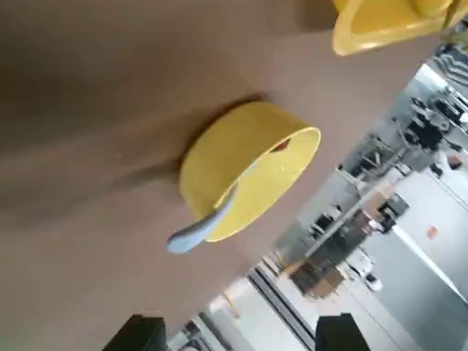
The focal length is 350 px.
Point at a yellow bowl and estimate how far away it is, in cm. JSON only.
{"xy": [246, 151], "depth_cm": 21.7}
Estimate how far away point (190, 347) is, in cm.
145.9
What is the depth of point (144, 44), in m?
0.151
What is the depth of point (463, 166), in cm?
667.9
